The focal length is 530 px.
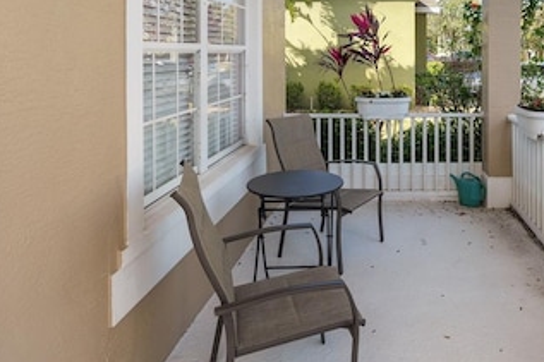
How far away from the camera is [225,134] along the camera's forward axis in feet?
13.9

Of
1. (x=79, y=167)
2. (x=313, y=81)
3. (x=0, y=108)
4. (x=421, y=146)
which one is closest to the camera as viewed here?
(x=0, y=108)

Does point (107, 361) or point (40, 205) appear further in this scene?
point (107, 361)

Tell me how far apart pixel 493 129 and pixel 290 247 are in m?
2.30

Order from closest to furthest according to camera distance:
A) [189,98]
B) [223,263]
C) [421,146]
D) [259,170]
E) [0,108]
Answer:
[0,108], [223,263], [189,98], [259,170], [421,146]

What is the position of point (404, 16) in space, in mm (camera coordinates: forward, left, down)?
(10172, -2655, -3328)

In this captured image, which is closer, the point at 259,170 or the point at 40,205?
the point at 40,205

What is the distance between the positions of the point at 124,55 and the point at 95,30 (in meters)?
0.23

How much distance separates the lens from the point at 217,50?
381 cm

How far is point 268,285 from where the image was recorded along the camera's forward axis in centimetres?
254

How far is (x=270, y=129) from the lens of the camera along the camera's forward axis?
15.4 ft

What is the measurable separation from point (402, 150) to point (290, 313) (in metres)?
3.55

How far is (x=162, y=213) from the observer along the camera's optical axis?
2.79 metres

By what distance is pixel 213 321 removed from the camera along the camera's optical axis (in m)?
3.25

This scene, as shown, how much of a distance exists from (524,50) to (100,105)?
5289mm

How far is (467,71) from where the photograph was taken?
7.61 metres

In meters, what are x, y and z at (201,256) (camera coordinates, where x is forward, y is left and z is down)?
(2.04, 0.24, 0.26)

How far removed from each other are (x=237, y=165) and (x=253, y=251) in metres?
0.78

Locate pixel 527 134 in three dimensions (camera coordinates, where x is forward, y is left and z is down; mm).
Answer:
(4193, -2172, -385)

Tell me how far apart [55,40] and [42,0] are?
13cm

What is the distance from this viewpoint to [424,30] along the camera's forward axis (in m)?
12.5

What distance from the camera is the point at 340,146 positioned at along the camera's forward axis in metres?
5.77

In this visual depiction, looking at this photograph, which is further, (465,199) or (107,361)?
(465,199)
